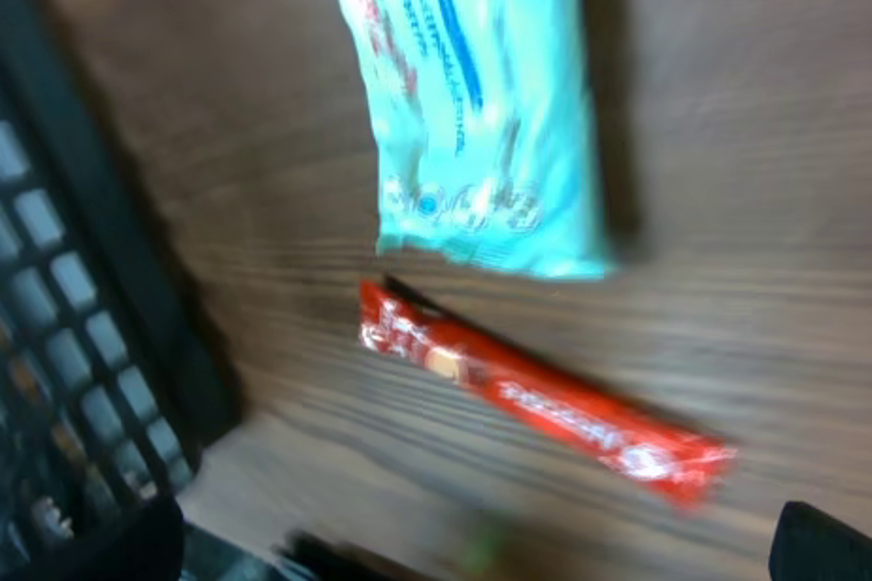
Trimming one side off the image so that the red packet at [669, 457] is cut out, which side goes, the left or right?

right

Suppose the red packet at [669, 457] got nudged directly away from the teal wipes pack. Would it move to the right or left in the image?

right

